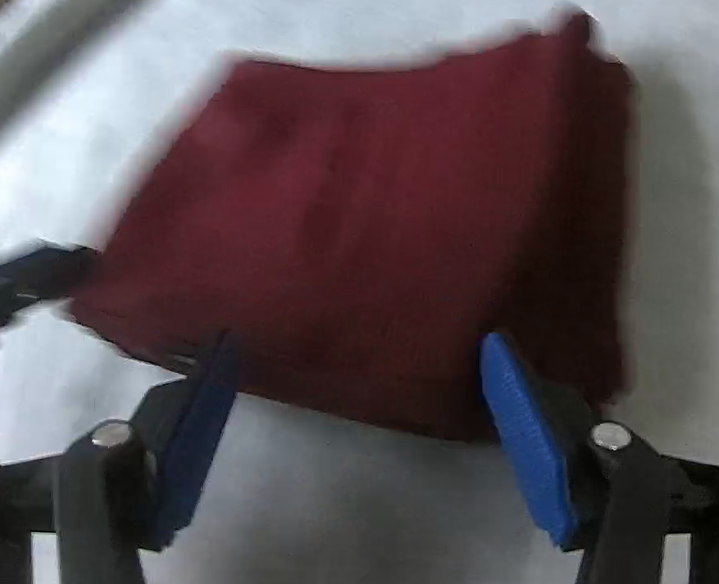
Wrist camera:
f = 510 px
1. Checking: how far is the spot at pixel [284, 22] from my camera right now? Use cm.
43.2 cm
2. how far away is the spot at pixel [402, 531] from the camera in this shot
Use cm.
20.7 cm
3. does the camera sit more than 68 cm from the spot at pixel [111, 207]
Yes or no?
no
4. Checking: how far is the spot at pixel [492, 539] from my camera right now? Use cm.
18.9 cm
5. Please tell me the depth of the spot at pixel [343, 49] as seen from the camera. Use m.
0.375 m
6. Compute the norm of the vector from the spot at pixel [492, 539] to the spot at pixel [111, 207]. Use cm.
41.5 cm
